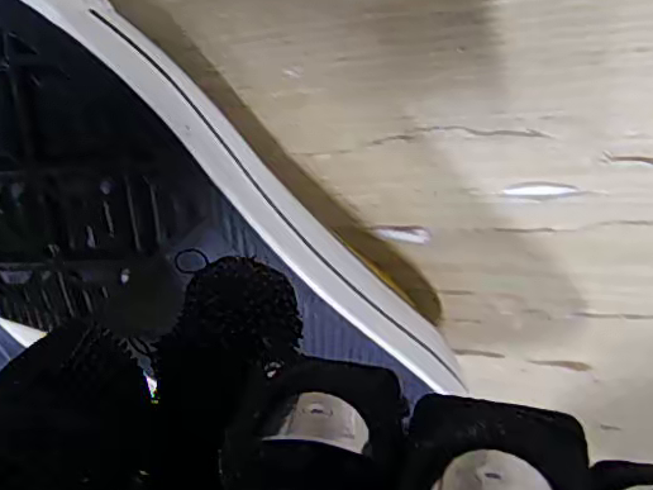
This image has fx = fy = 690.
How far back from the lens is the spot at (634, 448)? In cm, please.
28.4 cm
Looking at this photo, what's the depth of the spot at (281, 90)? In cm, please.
18.4 cm
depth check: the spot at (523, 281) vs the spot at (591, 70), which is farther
the spot at (523, 281)
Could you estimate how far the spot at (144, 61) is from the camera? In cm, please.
15.3 cm
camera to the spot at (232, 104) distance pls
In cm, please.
19.3 cm
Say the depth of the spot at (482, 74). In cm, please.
16.2 cm
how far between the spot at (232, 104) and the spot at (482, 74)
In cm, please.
6.8 cm
